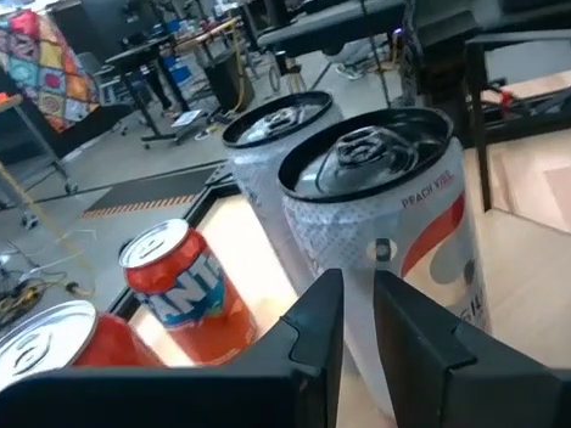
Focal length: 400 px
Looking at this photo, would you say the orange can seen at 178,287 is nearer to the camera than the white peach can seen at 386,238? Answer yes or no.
no

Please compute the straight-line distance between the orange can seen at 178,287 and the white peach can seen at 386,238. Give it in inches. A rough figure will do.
approx. 9 inches

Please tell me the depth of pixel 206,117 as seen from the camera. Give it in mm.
approx. 4201 millimeters

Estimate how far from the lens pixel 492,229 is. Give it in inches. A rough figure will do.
approx. 11 inches

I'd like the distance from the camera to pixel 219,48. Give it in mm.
approx. 4662 millimeters

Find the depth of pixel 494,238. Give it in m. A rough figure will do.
approx. 0.28 meters

